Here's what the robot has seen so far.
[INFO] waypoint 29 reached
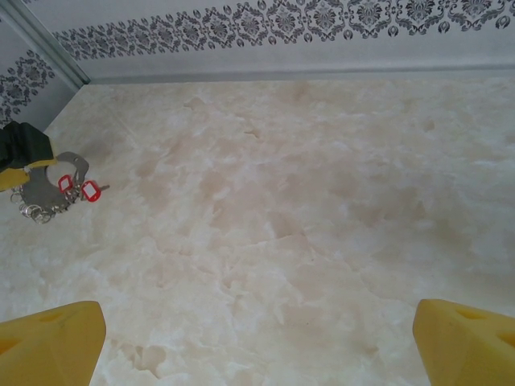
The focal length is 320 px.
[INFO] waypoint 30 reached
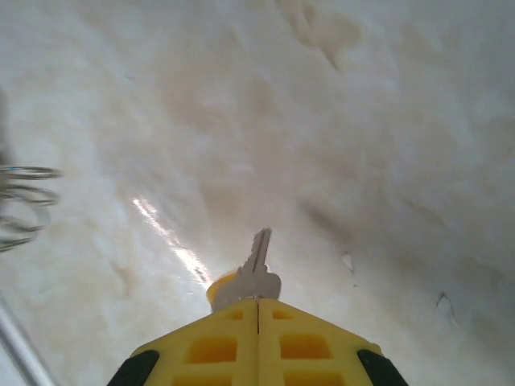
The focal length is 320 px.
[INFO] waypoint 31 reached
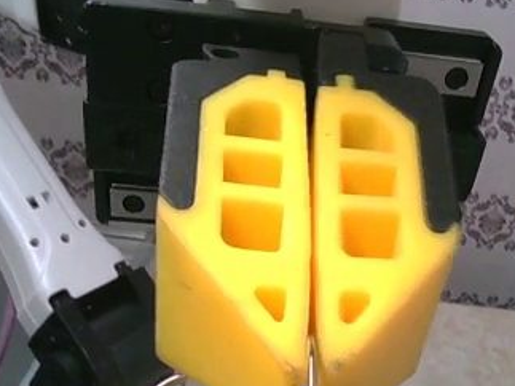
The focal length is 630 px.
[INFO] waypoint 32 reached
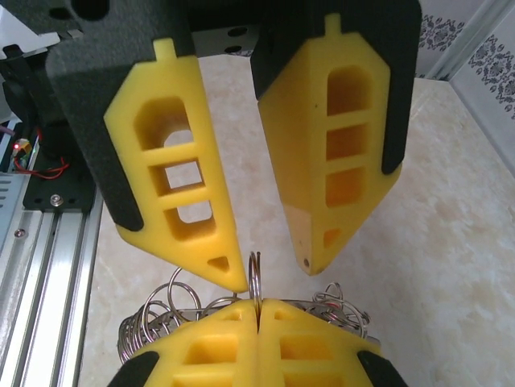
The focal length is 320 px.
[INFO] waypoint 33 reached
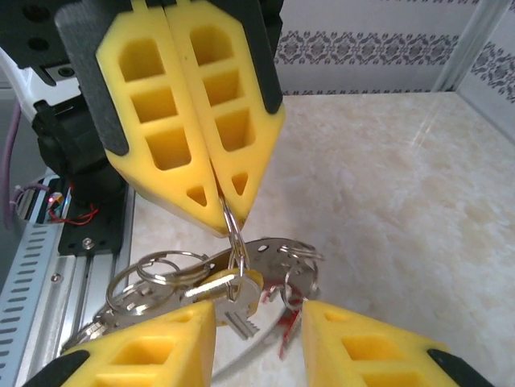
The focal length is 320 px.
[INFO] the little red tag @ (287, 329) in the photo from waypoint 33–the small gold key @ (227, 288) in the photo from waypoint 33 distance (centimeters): 26.7
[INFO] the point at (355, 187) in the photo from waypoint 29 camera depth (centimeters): 35.6
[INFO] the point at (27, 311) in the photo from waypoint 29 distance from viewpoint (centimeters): 41.4
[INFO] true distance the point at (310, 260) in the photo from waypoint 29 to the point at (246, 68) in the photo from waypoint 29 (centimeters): 37.4
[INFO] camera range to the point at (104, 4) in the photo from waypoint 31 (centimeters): 13.9
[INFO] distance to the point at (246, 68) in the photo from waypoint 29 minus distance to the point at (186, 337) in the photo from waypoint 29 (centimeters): 22.6
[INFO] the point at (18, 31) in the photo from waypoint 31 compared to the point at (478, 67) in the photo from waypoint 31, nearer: point at (478, 67) in the photo from waypoint 31
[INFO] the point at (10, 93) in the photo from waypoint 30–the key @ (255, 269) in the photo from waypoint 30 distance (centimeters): 22.0
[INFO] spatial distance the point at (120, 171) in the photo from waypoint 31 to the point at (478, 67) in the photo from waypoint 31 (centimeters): 9.5
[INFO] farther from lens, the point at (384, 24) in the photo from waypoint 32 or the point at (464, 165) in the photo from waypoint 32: point at (464, 165) in the photo from waypoint 32
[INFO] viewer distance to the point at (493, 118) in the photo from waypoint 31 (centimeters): 64.7
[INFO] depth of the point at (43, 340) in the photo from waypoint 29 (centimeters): 6.9
